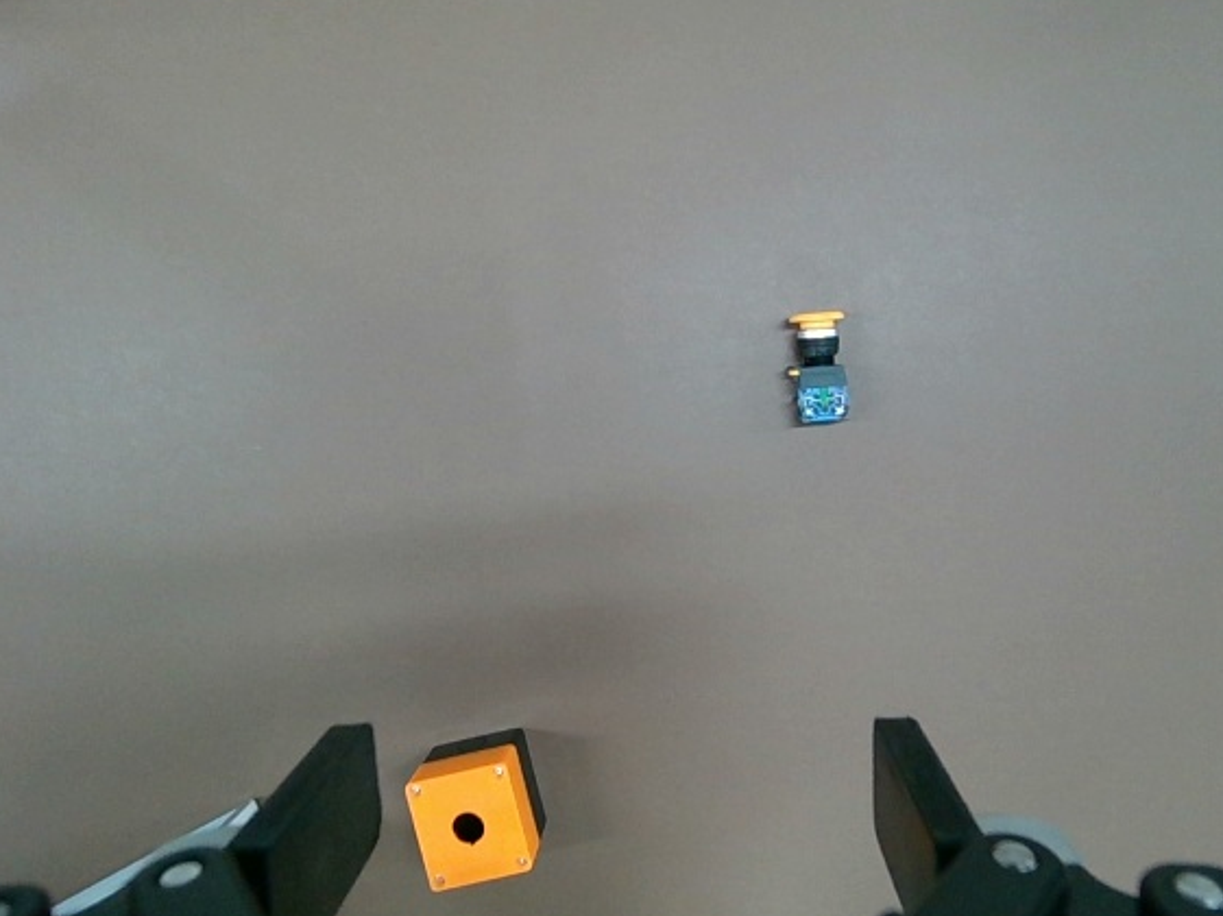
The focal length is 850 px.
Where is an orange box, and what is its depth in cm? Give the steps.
Position in the image: (474, 794)
Edges: (459, 743), (492, 876)
Size in the image = √((492 − 459)² + (876 − 743)²) = 137 px
Real size ≈ 9.3 cm
Distance from the camera = focal length × real size ÷ size in the image = 850 × 9.3 ÷ 137 = 57.7 cm
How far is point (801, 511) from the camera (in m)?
0.61
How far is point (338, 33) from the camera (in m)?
0.60
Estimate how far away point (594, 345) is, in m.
0.61
